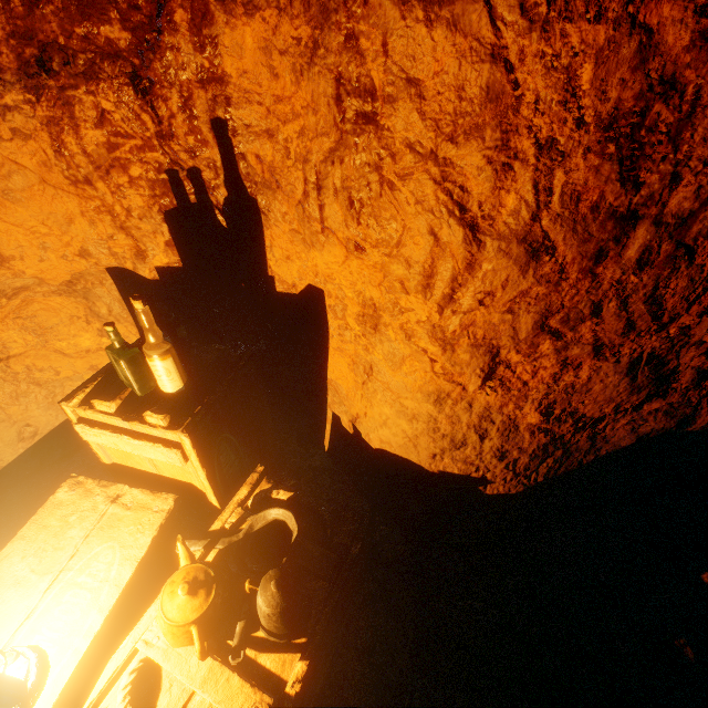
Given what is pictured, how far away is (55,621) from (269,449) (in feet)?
3.85

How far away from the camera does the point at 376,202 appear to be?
1357mm

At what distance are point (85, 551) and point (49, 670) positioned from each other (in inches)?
15.3

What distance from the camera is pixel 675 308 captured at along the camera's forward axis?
4.99ft

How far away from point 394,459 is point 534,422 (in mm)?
756

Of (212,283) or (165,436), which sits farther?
(212,283)

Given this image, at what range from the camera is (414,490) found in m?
1.97

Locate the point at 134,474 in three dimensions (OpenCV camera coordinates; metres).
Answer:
(-1.16, 0.63, 1.87)

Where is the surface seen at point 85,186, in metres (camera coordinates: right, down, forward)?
(-1.32, -0.83, 1.75)

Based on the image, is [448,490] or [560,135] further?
[448,490]

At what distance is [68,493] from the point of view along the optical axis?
1.67m

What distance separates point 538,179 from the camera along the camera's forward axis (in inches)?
46.6

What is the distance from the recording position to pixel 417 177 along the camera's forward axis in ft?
4.03

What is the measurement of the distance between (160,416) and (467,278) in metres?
1.39

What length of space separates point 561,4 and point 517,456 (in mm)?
1736

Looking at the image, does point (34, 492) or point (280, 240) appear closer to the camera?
point (280, 240)

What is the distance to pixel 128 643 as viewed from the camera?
1.30 m

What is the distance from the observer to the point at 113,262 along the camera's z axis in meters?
2.11

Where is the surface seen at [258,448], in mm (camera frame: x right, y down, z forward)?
(-568, 562, 2102)

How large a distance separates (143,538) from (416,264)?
1632mm

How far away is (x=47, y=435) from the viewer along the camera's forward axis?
249 cm

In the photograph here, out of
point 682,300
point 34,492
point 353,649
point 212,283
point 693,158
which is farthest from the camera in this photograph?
point 34,492

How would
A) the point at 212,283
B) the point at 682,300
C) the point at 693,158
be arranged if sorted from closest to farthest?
the point at 693,158 → the point at 682,300 → the point at 212,283
